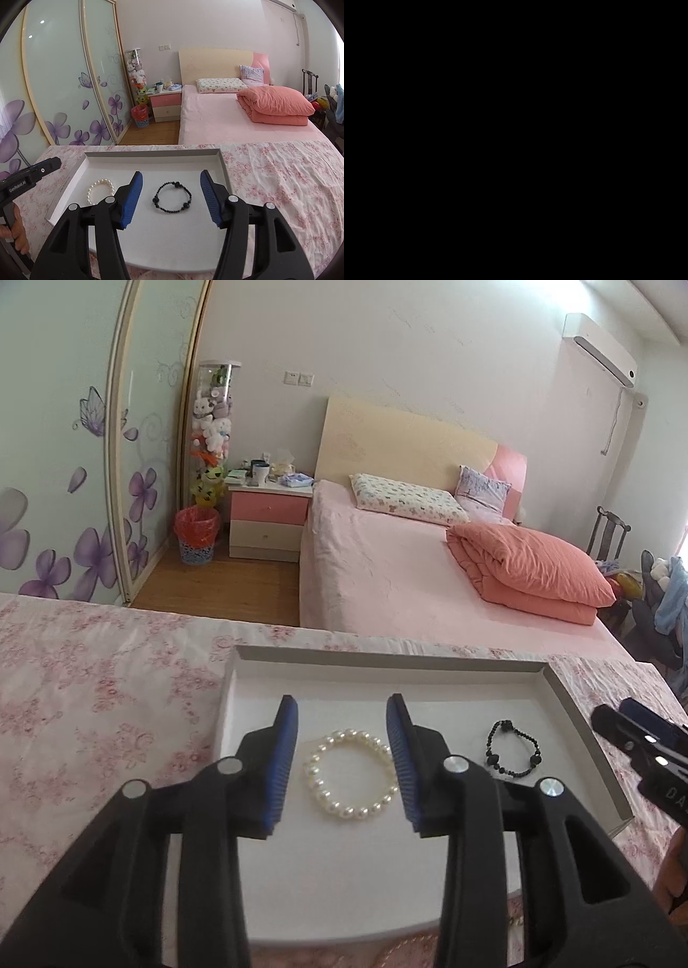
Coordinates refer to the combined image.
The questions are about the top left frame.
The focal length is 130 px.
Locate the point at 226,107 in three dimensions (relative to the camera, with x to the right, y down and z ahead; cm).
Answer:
(52.8, -30.6, 116.0)

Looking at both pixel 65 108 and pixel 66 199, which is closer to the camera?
pixel 66 199

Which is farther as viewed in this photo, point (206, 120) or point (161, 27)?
point (161, 27)

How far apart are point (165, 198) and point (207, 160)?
10.8 cm

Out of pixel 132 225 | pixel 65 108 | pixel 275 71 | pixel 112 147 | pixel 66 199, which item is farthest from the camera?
pixel 275 71

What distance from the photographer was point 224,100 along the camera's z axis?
4.207ft

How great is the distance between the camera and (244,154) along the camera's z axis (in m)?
0.265

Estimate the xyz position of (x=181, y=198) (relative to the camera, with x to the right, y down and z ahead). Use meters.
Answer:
(0.016, 0.096, 0.201)

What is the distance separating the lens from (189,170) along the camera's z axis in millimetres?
248

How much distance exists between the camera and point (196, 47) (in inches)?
63.36

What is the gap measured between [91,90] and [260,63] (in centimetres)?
240.5

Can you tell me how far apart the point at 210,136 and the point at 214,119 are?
228 mm

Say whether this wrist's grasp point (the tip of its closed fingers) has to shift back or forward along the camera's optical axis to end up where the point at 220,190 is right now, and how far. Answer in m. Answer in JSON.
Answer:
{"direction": "back", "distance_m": 0.043}

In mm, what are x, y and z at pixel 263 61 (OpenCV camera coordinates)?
(1458, -1241, 1456)

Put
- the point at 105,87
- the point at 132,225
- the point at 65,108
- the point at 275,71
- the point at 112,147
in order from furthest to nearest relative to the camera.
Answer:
the point at 275,71
the point at 105,87
the point at 65,108
the point at 112,147
the point at 132,225

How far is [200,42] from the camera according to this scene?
1.554m

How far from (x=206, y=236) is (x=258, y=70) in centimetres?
220.0

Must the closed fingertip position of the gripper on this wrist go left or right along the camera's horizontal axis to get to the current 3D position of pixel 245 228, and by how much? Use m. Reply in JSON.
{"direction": "right", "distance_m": 0.037}

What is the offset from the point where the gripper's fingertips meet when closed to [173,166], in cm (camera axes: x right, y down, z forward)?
(0.3, 1.7, 13.2)

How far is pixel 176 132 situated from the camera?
5.605ft

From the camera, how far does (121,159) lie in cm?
28.2

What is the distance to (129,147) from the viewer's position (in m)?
0.338

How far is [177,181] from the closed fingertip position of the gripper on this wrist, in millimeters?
98

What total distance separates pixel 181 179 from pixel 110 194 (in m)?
0.136

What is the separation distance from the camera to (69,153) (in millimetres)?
359

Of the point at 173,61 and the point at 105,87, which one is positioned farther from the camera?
the point at 173,61

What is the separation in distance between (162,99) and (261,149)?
5.485ft
